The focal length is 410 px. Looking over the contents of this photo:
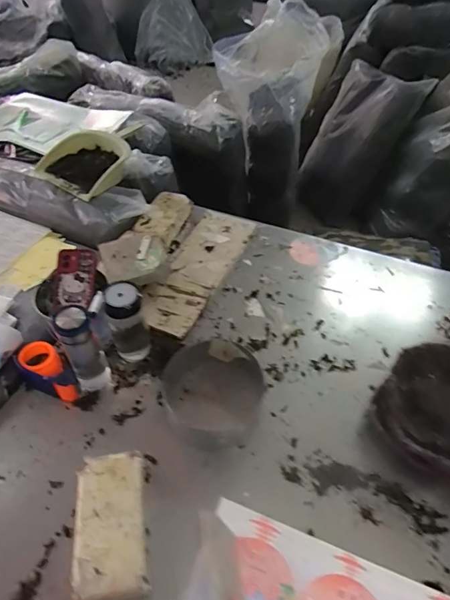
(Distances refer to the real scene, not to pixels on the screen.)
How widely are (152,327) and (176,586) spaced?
1.592 ft

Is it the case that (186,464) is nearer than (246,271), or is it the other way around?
(186,464)

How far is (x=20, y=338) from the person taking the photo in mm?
844

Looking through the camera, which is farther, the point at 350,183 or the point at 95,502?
the point at 350,183

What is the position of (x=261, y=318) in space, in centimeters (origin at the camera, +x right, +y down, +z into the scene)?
(8.3, 4.4, 94.0)

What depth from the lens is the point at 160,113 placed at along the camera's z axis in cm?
149.5

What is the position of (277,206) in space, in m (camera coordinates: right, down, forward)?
(0.263, -0.470, 2.074)

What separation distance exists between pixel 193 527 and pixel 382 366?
49.0cm

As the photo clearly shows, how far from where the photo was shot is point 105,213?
1.087m

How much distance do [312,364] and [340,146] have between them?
4.950 ft

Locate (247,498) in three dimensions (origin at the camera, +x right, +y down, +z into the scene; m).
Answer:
(0.037, 0.336, 0.685)

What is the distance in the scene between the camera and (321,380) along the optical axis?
844 mm

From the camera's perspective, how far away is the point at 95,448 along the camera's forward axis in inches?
29.41

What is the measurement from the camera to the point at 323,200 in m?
2.084

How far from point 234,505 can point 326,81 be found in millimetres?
2378

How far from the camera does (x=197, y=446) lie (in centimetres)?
71.5

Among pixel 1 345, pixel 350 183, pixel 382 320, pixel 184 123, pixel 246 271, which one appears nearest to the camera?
pixel 1 345

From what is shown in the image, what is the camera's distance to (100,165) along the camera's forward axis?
45.76 inches

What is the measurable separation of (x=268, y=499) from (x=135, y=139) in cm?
113.8

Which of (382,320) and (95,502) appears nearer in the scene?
(95,502)

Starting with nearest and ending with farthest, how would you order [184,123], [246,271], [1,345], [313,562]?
[313,562]
[1,345]
[246,271]
[184,123]

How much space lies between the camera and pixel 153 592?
0.605 metres

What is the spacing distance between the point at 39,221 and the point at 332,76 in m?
1.914
